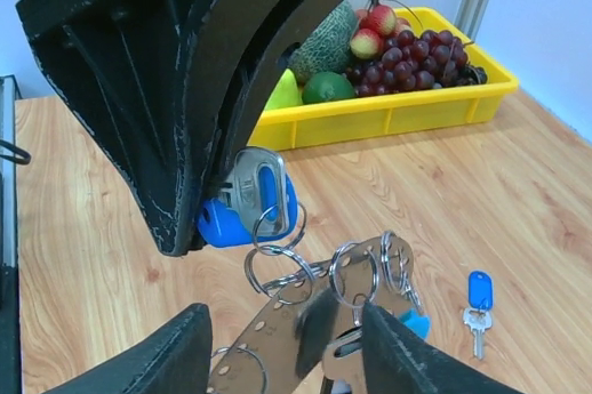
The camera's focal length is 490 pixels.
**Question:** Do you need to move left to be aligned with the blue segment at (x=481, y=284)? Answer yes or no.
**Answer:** No

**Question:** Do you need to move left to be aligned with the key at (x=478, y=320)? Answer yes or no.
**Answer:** No

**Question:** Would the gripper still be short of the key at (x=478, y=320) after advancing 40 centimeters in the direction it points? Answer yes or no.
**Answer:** No

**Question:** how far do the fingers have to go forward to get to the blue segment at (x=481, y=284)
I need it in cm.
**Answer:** 20.1 centimeters

